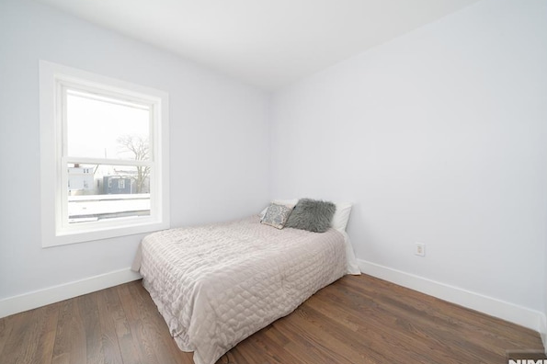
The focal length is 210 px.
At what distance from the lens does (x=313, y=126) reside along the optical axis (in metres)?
2.92

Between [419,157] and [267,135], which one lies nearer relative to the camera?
[419,157]

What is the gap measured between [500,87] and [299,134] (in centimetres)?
201

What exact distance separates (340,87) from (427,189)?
1.53m

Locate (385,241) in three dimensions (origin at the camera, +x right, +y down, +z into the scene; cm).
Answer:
(121, 64, 229)

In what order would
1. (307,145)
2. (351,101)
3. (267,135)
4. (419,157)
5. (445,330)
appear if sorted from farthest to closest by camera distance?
(267,135), (307,145), (351,101), (419,157), (445,330)

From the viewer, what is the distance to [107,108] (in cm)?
222

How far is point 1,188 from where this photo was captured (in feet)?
5.24

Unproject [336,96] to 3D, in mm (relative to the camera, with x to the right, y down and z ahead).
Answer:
(792, -1091, 2665)

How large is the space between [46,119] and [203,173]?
1478mm

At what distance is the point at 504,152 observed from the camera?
1657mm

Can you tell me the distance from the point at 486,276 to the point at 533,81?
59.8 inches

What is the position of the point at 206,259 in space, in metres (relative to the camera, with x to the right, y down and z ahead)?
(-0.50, 0.58, 1.56)

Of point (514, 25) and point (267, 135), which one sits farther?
point (267, 135)

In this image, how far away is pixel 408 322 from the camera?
161 cm

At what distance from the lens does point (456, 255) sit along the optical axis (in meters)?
1.86

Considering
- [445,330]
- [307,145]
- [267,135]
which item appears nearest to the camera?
[445,330]

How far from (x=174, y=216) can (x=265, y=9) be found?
230 centimetres

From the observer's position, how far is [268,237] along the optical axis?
2164 millimetres

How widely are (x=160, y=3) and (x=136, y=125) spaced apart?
125cm

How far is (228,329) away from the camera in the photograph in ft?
4.27

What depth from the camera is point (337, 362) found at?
1256 millimetres

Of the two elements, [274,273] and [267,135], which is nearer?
[274,273]
